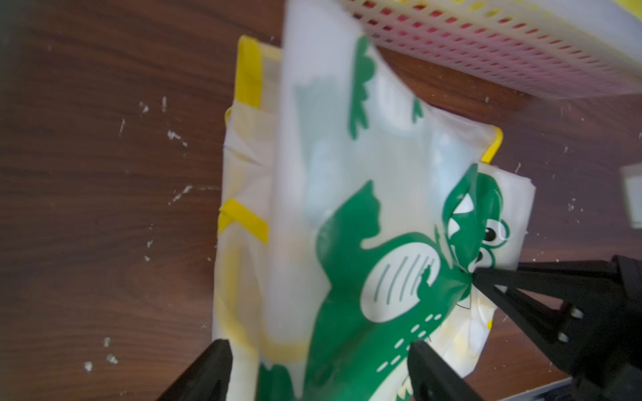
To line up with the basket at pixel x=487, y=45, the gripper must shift right.
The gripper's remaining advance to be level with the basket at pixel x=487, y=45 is 0.12m.
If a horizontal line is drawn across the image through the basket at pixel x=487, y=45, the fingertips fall below it.
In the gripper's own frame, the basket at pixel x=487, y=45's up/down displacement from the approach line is 0.12m up.
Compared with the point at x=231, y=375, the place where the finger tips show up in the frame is higher.
